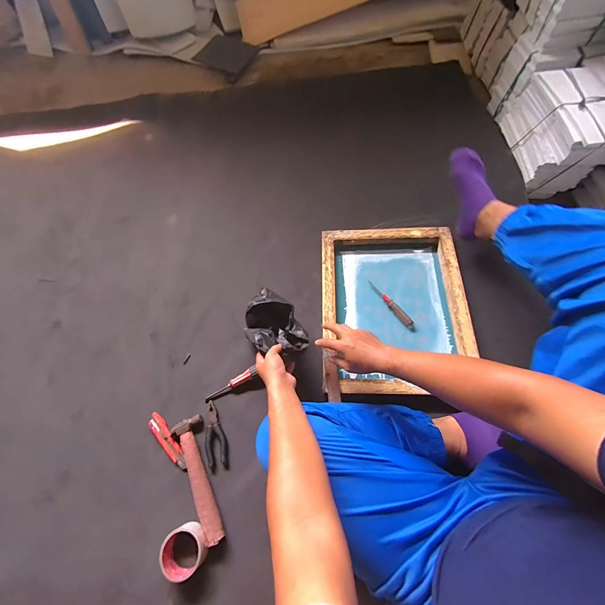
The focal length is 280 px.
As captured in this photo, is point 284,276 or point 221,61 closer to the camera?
point 284,276

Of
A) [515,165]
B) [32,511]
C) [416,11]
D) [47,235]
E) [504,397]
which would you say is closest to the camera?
[504,397]

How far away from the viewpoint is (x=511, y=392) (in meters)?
0.353

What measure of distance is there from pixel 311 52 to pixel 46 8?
4.010ft

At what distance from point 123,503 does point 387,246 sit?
928 millimetres

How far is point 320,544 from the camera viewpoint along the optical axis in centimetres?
33.0

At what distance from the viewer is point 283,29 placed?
123.5 centimetres

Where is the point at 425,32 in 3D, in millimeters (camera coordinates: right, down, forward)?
(507, -1116, 1157)

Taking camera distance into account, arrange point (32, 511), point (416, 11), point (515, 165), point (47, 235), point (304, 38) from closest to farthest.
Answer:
1. point (32, 511)
2. point (515, 165)
3. point (47, 235)
4. point (416, 11)
5. point (304, 38)

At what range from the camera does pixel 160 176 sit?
103.6 centimetres

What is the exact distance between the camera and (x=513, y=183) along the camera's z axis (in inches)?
32.83

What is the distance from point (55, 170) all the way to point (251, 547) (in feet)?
4.519

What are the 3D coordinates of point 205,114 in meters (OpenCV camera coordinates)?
(-0.387, -0.746, 1.114)

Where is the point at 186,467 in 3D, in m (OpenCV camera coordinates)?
(-0.267, 0.379, 0.645)

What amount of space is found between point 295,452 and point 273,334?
0.933 ft

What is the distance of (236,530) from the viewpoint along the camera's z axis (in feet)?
2.002

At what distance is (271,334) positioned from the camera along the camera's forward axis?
66.9 centimetres

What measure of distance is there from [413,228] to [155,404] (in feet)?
2.813

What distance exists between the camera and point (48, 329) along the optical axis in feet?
2.761

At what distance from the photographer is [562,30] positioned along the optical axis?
2.588 feet

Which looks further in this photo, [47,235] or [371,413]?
[47,235]

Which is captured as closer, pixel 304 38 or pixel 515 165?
pixel 515 165

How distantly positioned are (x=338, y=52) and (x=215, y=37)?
0.563 m
